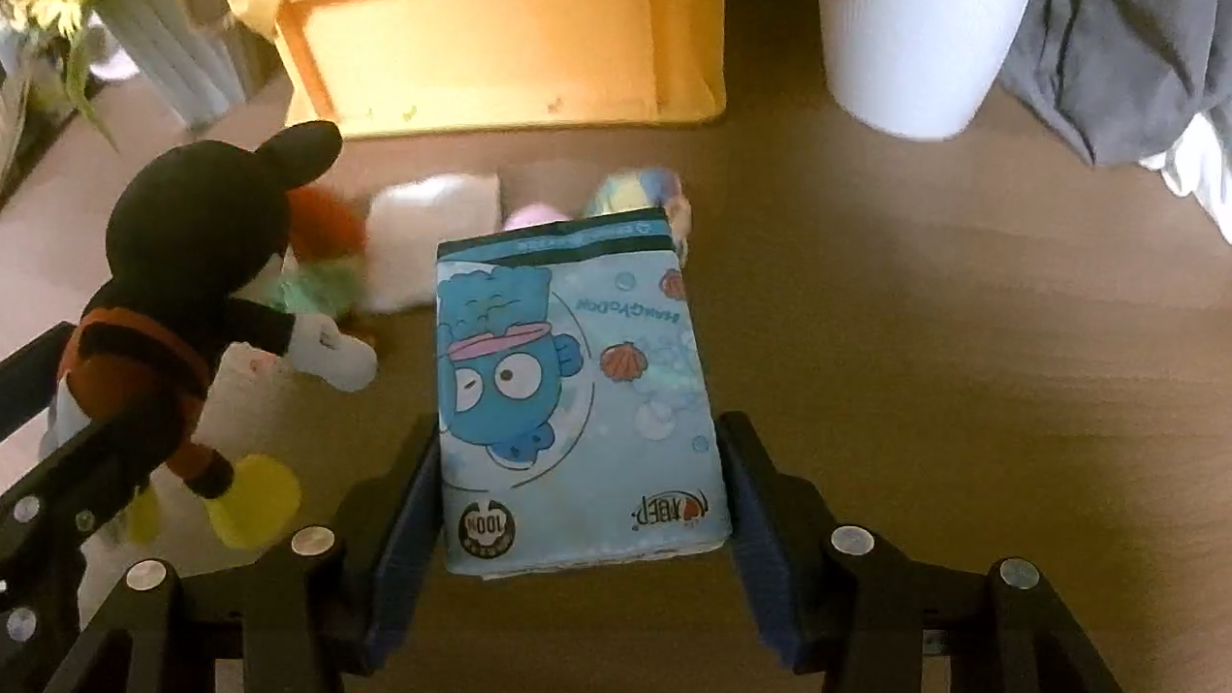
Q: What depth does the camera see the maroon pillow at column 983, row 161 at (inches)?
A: not visible
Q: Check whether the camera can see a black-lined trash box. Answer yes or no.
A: no
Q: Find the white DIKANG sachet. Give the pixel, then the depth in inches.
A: not in view
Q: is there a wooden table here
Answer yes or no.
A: yes
